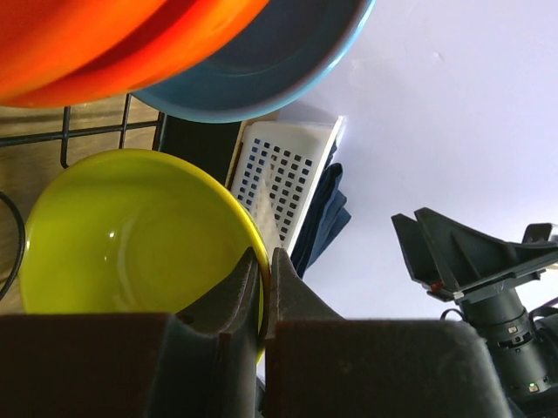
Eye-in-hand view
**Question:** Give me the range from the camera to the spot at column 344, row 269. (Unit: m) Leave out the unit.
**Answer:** 0.664

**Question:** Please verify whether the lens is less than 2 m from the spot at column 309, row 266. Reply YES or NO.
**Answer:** YES

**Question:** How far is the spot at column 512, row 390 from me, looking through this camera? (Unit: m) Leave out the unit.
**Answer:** 0.334

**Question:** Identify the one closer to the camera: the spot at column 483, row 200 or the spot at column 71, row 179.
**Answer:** spot at column 71, row 179

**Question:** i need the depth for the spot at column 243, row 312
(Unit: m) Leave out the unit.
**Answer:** 0.081

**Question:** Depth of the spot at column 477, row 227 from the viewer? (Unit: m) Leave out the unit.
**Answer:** 0.579

